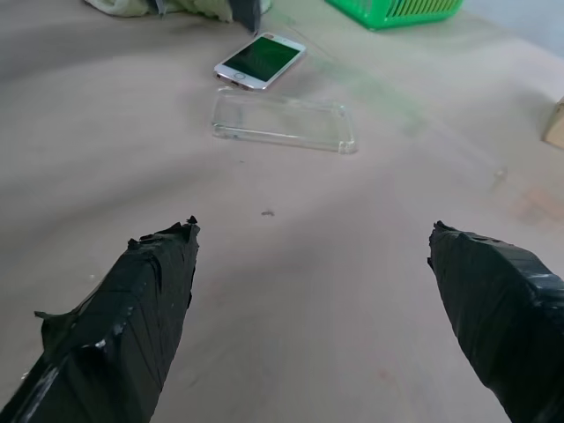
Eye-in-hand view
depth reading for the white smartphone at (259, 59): 35 centimetres
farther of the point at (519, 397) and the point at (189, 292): The point at (189, 292)
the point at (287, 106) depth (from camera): 31 centimetres
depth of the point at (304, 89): 33 centimetres
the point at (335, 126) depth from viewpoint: 30 centimetres
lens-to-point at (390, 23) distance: 48 centimetres
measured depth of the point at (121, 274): 7 centimetres
